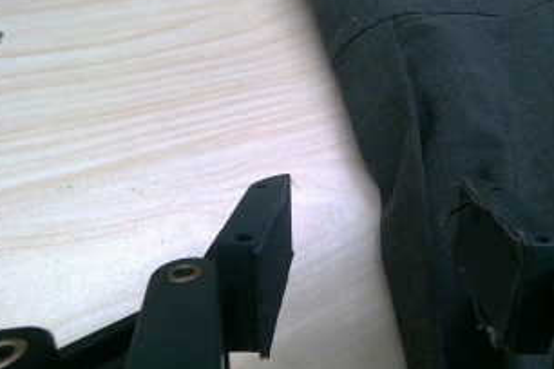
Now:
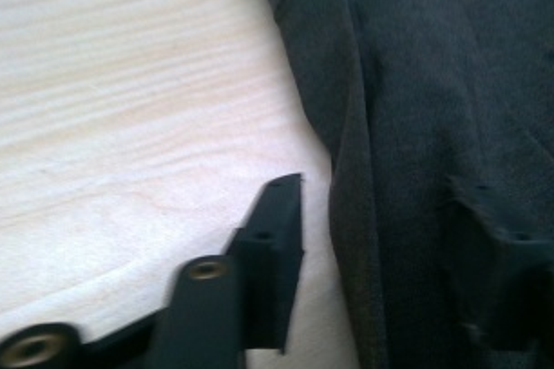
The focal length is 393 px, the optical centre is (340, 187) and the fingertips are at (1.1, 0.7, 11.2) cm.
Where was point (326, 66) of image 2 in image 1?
[382, 110]
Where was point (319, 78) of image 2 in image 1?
[375, 120]
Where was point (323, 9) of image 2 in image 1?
[379, 61]
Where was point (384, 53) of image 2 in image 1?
[435, 102]
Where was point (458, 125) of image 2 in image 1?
[498, 166]
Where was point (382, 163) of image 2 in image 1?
[432, 196]
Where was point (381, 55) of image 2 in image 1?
[432, 104]
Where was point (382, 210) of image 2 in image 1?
[434, 237]
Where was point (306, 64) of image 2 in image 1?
[363, 106]
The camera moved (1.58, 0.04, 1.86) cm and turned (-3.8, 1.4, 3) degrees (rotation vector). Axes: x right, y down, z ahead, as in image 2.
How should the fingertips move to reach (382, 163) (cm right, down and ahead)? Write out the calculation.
Same point in image 1: (432, 196)
Lens distortion: small
Corrected for the turn = (432, 196) rotated by (3.8, -1.4, -3) degrees = (422, 165)
Parallax in x = 422 − 382 = 40 px
Pixels from centre = 422 − 340 = 82 px
Depth = (focal length × move right − pixels from centre × move ahead) ÷ parallax = (393 × 1.58 − 82 × 1.86) ÷ 40 = (620.94 − 152.52) ÷ 40 = 468.42 ÷ 40 = 11.7 cm
Right of the camera = (x − centre x) × depth ÷ focal length = (382 − 340) × 11.7 ÷ 393 = 1.3 cm
Down from the camera = (y − centre y) × depth ÷ focal length = (163 − 187) × 11.7 ÷ 393 = -0.7 cm
Offset = (right, down, depth) − fingertips = (1.3, -0.7, 11.7) − (1.1, 0.7, 11.2) = (0.2, -1.4, 0.5) cm
Between the fingers? maybe
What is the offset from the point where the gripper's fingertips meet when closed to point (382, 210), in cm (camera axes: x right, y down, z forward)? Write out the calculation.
Same point in image 1: (434, 237)
Lens distortion: small
Corrected for the turn = (434, 237) rotated by (3.8, -1.4, -3) degrees = (425, 206)
Parallax in x = 425 − 382 = 43 px
Pixels from centre = 425 − 340 = 85 px
Depth = (focal length × move right − pixels from centre × move ahead) ÷ parallax = (393 × 1.58 − 85 × 1.86) ÷ 43 = (620.94 − 158.1) ÷ 43 = 462.84 ÷ 43 = 10.8 cm
Right of the camera = (x − centre x) × depth ÷ focal length = (382 − 340) × 10.8 ÷ 393 = 1.2 cm
Down from the camera = (y − centre y) × depth ÷ focal length = (210 − 187) × 10.8 ÷ 393 = 0.6 cm
Offset = (right, down, depth) − fingertips = (1.2, 0.6, 10.8) − (1.1, 0.7, 11.2) = (0.1, -0.1, -0.4) cm
Between the fingers? yes
